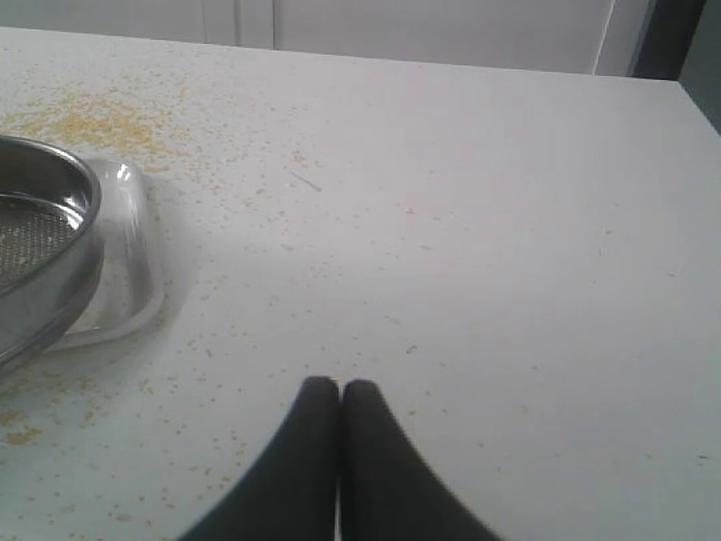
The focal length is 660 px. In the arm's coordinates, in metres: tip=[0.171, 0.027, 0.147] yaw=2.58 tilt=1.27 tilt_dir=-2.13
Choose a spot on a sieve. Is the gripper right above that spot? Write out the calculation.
Sieve: at (16, 231)
Going straight down, the gripper lands: below the picture
Gap right in the picture ≈ -0.199 m
Gap up in the picture ≈ 0.256 m
Picture right, in the arm's axes = (cos(yaw), sin(yaw)) = (cos(2.58), sin(2.58)) = (-0.846, 0.533)
Picture up, in the arm's axes = (-sin(yaw), cos(yaw)) = (-0.533, -0.846)
Move = gap right × picture right + gap up × picture up = -0.199 × (-0.846, 0.533) + 0.256 × (-0.533, -0.846) = (0.032, -0.323) m
Goal = tip + move = (0.171, 0.027) + (0.032, -0.323) = (0.203, -0.296) m
Distance to move = √(0.032² + (-0.323)²) = 0.325 m
Lined up (within 0.02 m)? 0.325 ≥ 0.02, so no
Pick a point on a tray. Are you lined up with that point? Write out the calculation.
Tray: at (136, 271)
Going straight down, the gripper lands: below the picture
Gap right in the picture ≈ -0.122 m
Gap up in the picture ≈ 0.232 m
Picture right, in the arm's axes = (cos(yaw), sin(yaw)) = (cos(2.58), sin(2.58)) = (-0.846, 0.533)
Picture up, in the arm's axes = (-sin(yaw), cos(yaw)) = (-0.533, -0.846)
Move = gap right × picture right + gap up × picture up = -0.122 × (-0.846, 0.533) + 0.232 × (-0.533, -0.846) = (-0.020, -0.261) m
Goal = tip + move = (0.171, 0.027) + (-0.020, -0.261) = (0.151, -0.234) m
Distance to move = √((-0.020)² + (-0.261)²) = 0.262 m
Lined up (within 0.02 m)? 0.262 ≥ 0.02, so no
